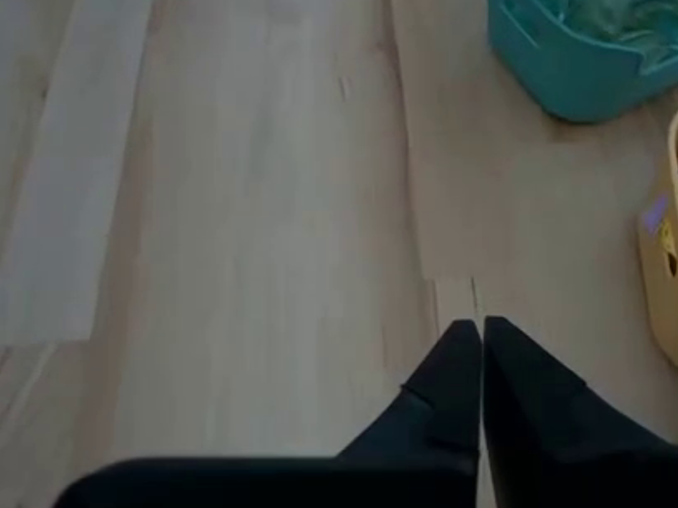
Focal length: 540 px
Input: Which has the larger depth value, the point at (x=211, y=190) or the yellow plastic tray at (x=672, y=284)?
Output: The point at (x=211, y=190).
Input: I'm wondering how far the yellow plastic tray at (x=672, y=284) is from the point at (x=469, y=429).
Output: 15.5 centimetres.
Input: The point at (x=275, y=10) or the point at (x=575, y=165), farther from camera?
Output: The point at (x=275, y=10).
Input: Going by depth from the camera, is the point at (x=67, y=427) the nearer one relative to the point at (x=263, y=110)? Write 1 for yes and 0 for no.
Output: 1
